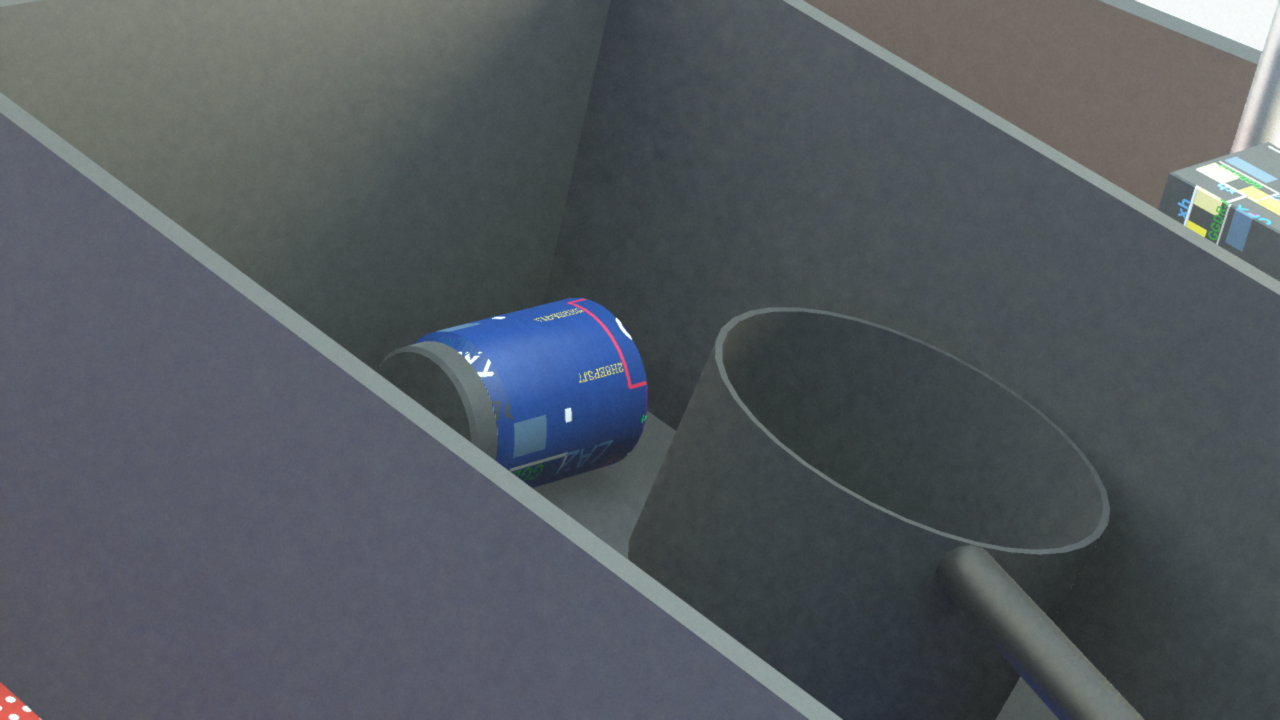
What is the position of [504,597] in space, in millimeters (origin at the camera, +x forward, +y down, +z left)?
(1180, 76, 43)

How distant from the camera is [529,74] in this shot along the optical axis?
1644mm

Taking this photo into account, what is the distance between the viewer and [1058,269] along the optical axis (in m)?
1.50

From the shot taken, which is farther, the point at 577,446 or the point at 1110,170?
the point at 1110,170

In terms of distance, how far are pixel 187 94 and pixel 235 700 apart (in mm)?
310

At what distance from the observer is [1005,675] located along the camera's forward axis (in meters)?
1.44

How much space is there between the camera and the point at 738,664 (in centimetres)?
110.8

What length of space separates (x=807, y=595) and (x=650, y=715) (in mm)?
260

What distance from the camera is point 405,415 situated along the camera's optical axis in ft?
3.93

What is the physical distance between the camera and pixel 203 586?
1.30 meters

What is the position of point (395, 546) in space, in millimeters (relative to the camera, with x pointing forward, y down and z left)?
(1215, 62, 81)

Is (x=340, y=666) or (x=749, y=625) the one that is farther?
(x=749, y=625)

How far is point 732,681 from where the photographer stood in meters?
1.11

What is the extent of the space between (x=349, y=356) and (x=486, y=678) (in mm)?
119

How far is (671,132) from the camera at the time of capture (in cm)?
164.7

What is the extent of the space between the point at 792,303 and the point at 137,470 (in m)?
0.39

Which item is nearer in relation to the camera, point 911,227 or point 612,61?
point 911,227
